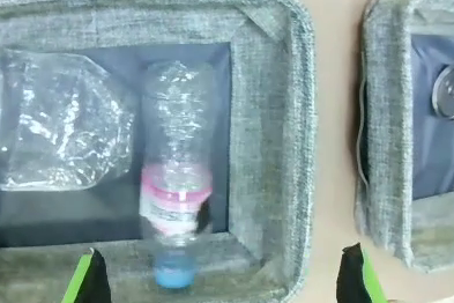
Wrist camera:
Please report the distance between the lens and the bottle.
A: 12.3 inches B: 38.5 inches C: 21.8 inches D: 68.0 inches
A
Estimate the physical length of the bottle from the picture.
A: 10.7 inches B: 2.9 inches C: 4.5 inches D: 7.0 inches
D
